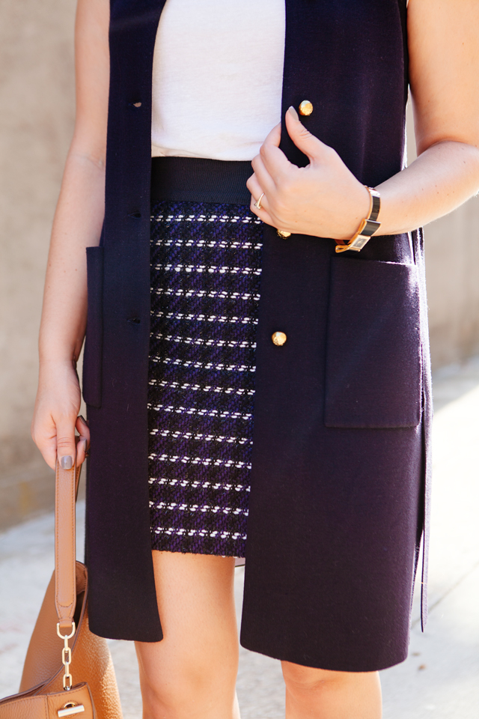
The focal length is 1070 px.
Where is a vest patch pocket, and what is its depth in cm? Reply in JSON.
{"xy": [373, 345], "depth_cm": 109.5}
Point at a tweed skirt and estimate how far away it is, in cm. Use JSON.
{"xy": [202, 374], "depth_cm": 115.0}
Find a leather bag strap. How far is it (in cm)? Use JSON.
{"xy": [65, 545], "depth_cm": 120.3}
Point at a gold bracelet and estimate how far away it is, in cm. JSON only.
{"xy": [364, 225], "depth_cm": 106.4}
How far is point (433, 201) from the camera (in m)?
1.109
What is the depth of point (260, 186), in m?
1.074
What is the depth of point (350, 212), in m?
1.058
